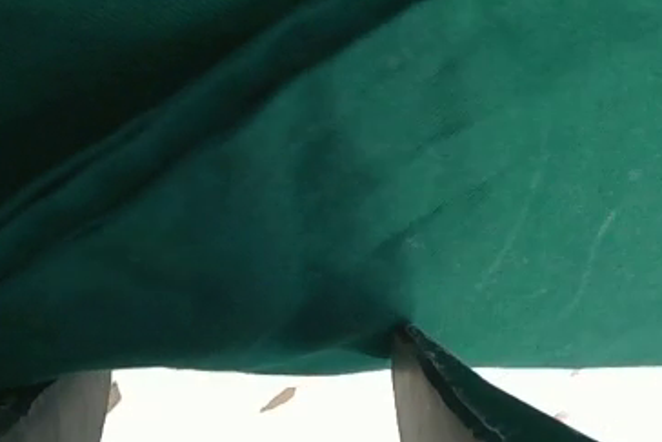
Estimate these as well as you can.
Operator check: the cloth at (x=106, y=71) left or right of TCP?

left

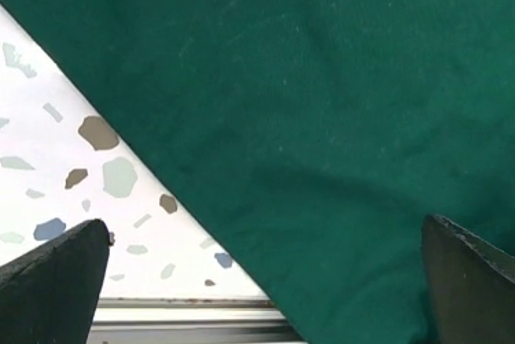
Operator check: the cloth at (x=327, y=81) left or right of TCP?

right

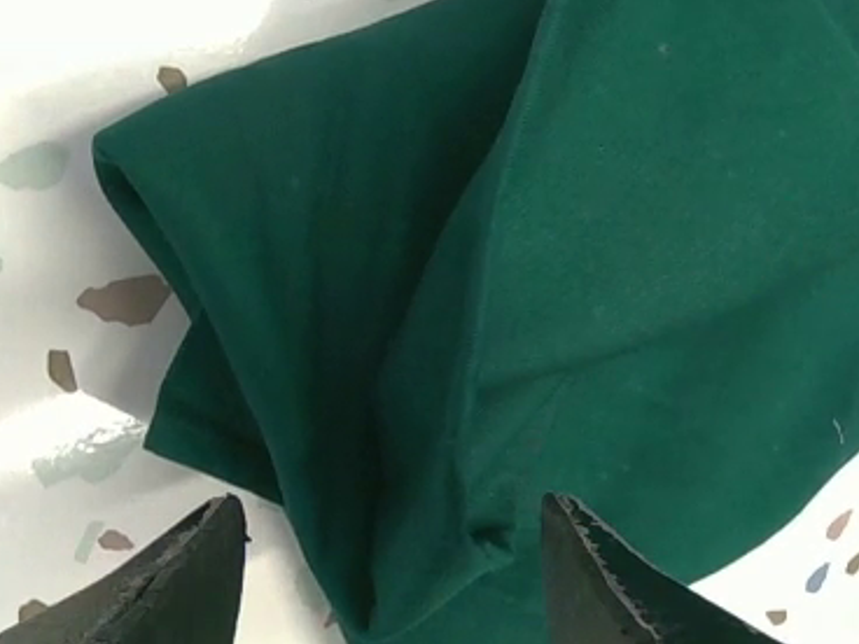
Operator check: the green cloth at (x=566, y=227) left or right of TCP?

right

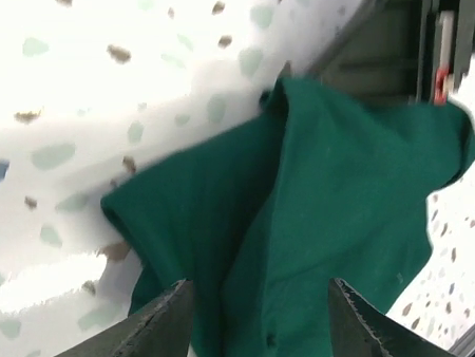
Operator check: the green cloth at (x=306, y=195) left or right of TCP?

right

